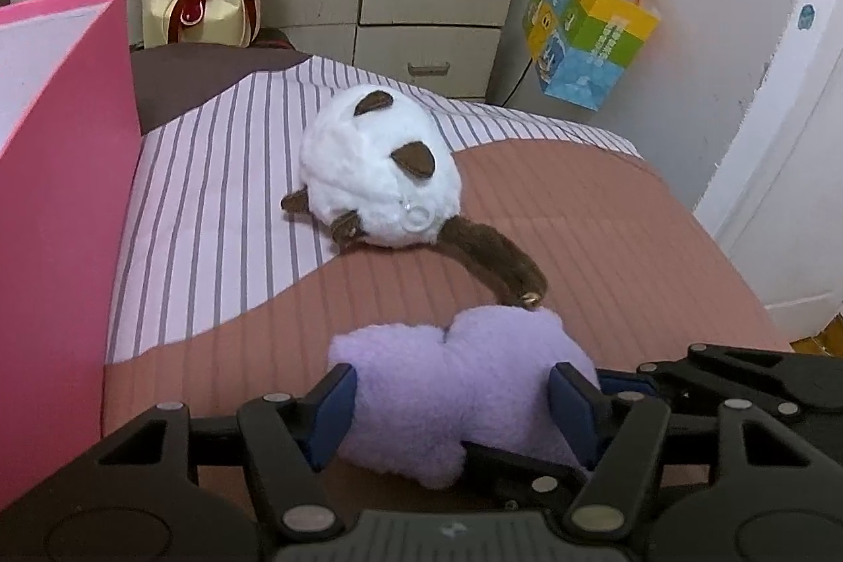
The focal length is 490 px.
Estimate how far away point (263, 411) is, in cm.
9.2
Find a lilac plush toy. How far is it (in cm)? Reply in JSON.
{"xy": [431, 388], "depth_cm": 14.4}
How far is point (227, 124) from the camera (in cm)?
29.0
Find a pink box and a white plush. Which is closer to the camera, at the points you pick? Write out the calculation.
Pink box: at (50, 254), depth: about 12.0 cm
White plush: at (347, 168), depth: about 21.0 cm
Comparison: 12.0 < 21.0
Answer: pink box
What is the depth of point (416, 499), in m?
0.160
